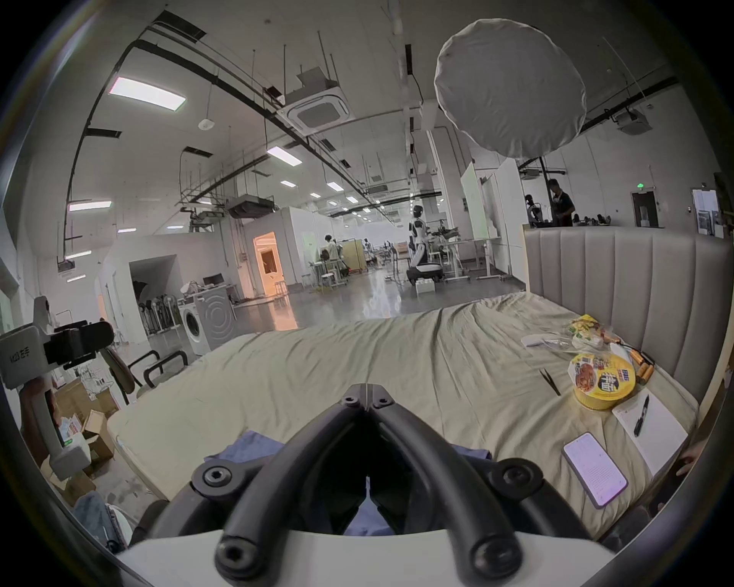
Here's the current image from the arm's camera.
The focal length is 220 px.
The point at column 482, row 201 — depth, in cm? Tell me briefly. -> The point at column 482, row 201 is at a depth of 329.2 cm.
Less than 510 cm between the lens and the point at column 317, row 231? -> no
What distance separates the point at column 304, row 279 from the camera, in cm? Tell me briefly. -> The point at column 304, row 279 has a depth from the camera of 728.4 cm.
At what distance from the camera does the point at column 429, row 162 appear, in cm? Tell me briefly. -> Measured from the camera, the point at column 429, row 162 is 634.8 cm away.
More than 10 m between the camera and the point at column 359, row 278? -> no
